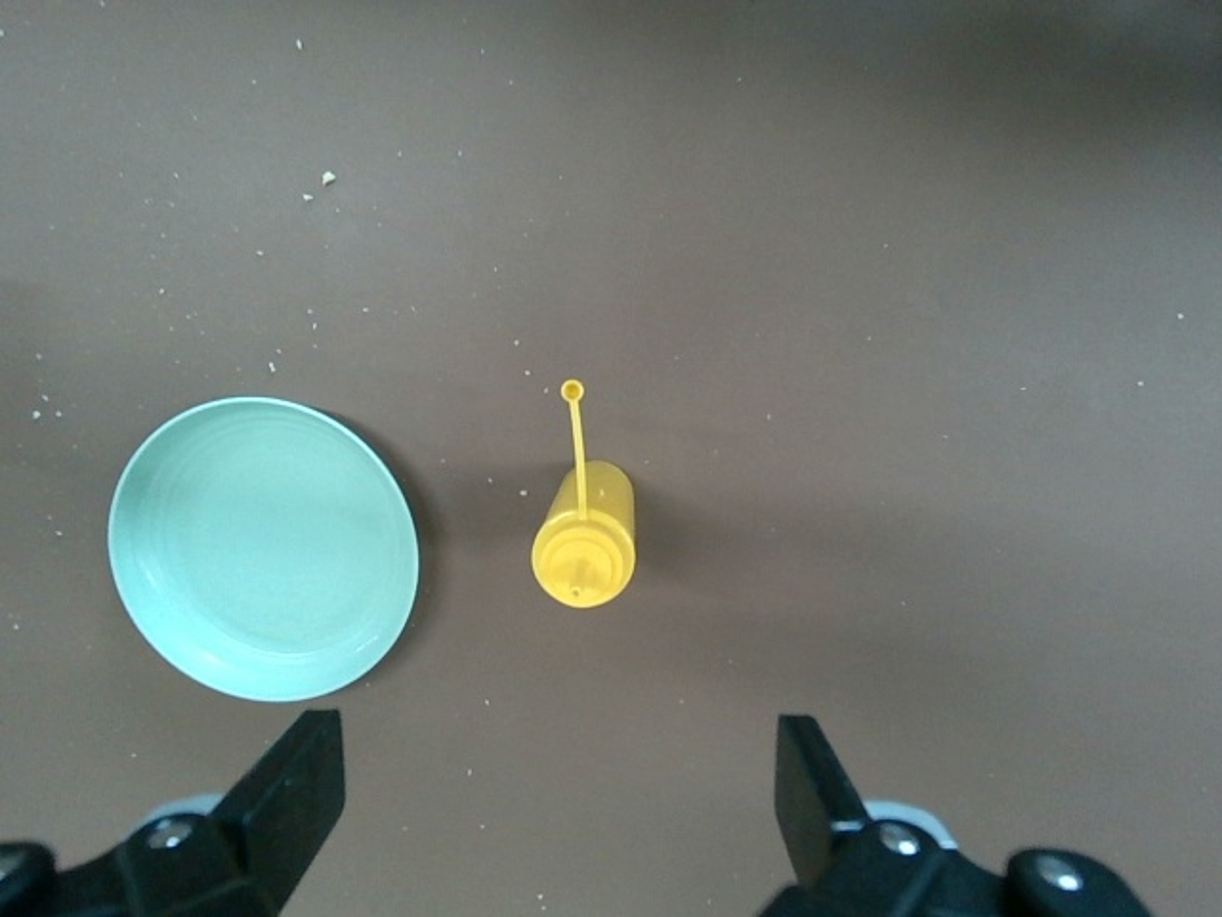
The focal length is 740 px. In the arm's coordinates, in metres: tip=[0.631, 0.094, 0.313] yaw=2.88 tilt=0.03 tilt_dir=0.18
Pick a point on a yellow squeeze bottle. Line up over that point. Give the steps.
Yellow squeeze bottle: at (583, 554)
Spot straight below the gripper: (599, 546)
Gap right in the picture ≈ -0.007 m
Gap up in the picture ≈ -0.004 m
Picture right, in the arm's axes = (cos(yaw), sin(yaw)) = (cos(2.88), sin(2.88)) = (-0.966, 0.259)
Picture up, in the arm's axes = (-sin(yaw), cos(yaw)) = (-0.259, -0.966)
Move = gap right × picture right + gap up × picture up = -0.007 × (-0.966, 0.259) + (-0.004) × (-0.259, -0.966) = (0.008, 0.002) m
Target = tip + move = (0.631, 0.094) + (0.008, 0.002) = (0.639, 0.096) m
Distance to move = √(0.008² + 0.002²) = 0.008 m
Lined up before the move (within 0.02 m)? 0.008 < 0.02, so yes
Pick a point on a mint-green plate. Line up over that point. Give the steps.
Mint-green plate: at (264, 553)
Spot straight below the gripper: (599, 546)
Gap right in the picture ≈ -0.228 m
Gap up in the picture ≈ -0.039 m
Picture right, in the arm's axes = (cos(yaw), sin(yaw)) = (cos(2.88), sin(2.88)) = (-0.966, 0.259)
Picture up, in the arm's axes = (-sin(yaw), cos(yaw)) = (-0.259, -0.966)
Move = gap right × picture right + gap up × picture up = -0.228 × (-0.966, 0.259) + (-0.039) × (-0.259, -0.966) = (0.230, -0.021) m
Target = tip + move = (0.631, 0.094) + (0.230, -0.021) = (0.861, 0.073) m
Distance to move = √(0.230² + (-0.021)²) = 0.231 m
Lined up before the move (within 0.02 m)? 0.231 ≥ 0.02, so no
